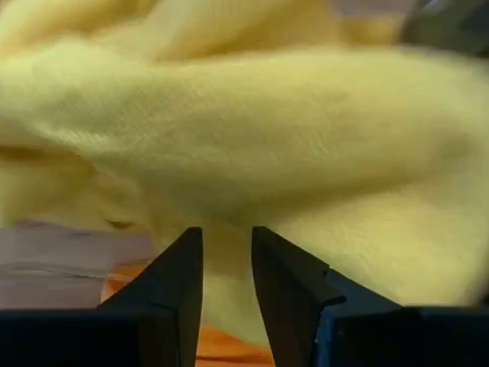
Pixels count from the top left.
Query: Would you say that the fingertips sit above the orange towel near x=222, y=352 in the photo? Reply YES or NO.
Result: YES.
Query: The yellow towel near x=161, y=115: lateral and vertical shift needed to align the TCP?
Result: 2.3 centimeters to the left, then 3.9 centimeters up.
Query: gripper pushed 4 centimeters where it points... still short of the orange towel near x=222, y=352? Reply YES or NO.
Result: YES.
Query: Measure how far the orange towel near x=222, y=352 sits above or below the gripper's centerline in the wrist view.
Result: 13.8 centimeters down.
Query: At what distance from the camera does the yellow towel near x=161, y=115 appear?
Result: 10.7 centimeters.
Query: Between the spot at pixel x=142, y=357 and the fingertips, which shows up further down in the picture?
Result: The spot at pixel x=142, y=357.
